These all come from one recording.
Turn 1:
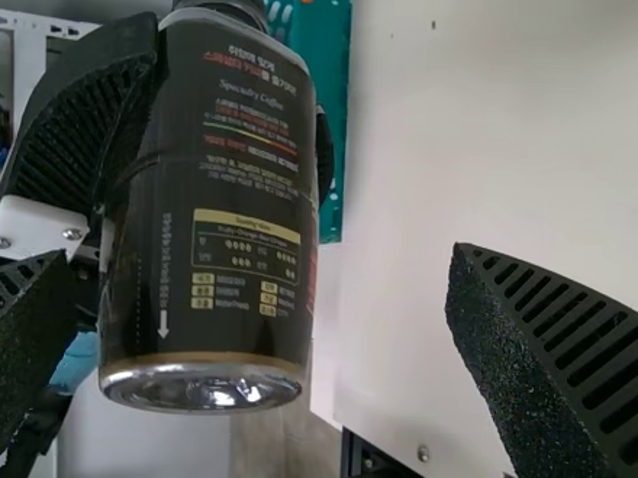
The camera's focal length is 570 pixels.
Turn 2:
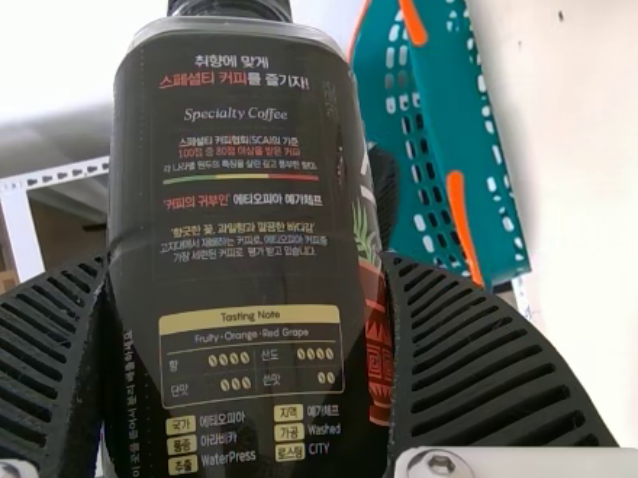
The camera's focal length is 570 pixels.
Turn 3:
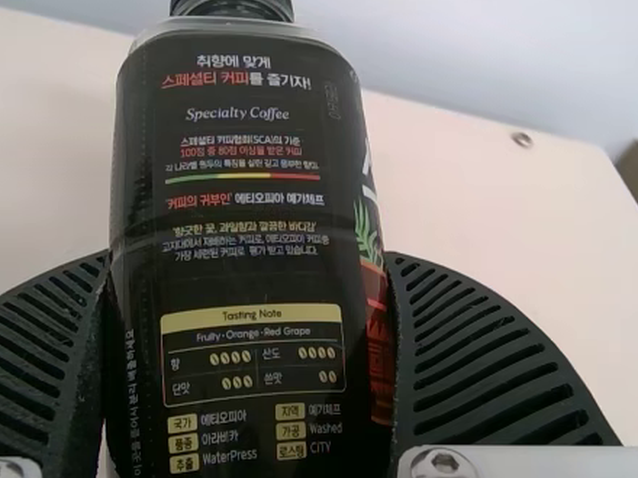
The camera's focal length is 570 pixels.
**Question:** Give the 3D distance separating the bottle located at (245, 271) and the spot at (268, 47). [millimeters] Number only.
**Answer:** 47

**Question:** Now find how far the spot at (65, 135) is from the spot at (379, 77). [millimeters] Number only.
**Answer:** 267

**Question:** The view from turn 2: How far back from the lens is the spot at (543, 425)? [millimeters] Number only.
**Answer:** 76

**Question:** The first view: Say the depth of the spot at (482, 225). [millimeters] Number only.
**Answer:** 432

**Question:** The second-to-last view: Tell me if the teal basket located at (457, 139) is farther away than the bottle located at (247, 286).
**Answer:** Yep

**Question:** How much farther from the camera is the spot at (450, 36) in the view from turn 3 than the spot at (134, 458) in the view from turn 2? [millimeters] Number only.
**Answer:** 366

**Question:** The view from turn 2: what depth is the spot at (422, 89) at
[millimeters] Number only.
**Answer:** 544

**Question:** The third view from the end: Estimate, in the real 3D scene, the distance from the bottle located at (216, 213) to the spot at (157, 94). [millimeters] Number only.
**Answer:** 46

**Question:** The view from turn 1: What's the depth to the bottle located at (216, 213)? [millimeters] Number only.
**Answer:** 157

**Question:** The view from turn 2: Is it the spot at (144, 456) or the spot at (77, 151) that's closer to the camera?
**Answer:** spot at (144, 456)

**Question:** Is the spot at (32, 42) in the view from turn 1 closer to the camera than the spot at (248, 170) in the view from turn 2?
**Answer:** Nope

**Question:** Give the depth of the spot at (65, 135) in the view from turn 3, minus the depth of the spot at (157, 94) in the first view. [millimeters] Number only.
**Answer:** 120

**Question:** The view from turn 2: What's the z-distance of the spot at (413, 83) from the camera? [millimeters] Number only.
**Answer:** 791

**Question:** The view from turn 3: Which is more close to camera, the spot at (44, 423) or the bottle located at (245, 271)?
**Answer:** spot at (44, 423)

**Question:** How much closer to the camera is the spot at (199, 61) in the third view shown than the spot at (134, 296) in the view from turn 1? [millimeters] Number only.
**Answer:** 40

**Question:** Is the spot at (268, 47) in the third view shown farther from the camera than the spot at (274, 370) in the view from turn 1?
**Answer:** Nope

